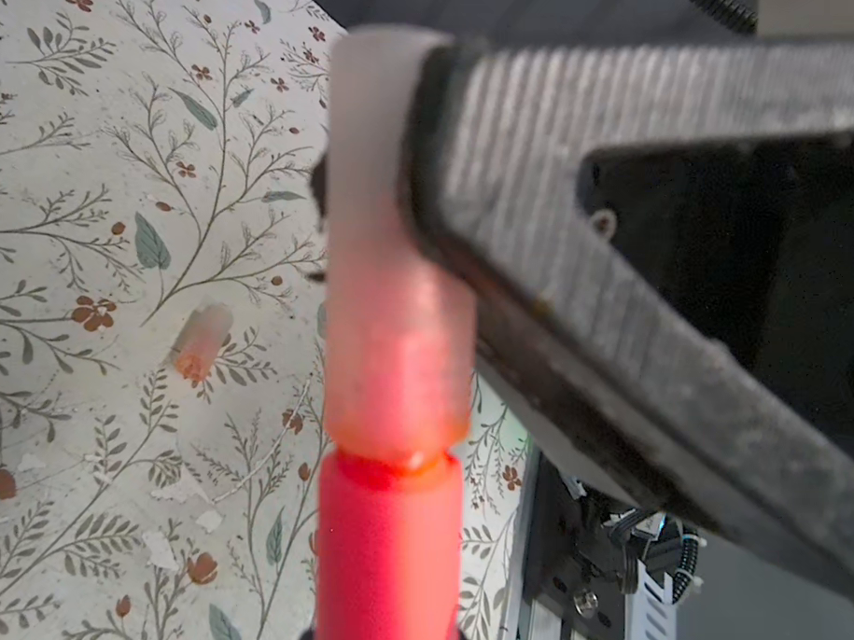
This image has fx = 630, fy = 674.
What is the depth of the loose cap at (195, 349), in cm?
29.6
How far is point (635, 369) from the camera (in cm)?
6.0
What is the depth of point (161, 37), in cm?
40.6
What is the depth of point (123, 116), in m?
0.354
